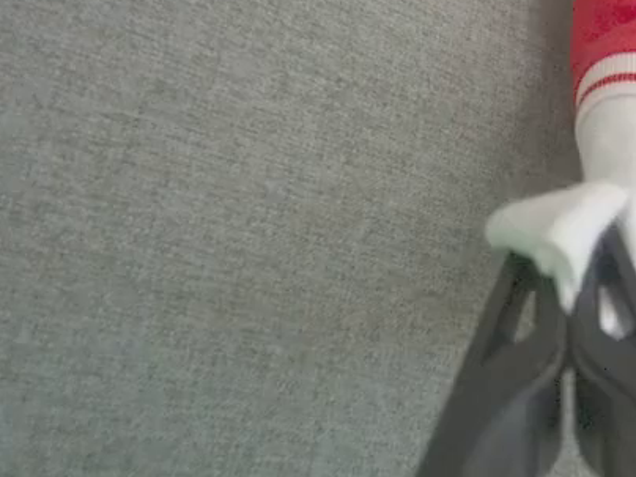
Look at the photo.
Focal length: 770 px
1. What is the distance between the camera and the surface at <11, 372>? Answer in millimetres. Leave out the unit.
158
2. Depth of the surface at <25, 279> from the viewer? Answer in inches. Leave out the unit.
6
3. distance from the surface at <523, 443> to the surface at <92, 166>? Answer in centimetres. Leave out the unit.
12
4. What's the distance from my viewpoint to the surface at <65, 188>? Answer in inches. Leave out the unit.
6
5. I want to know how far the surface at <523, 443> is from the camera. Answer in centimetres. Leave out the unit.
7
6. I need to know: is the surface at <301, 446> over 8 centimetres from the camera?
yes
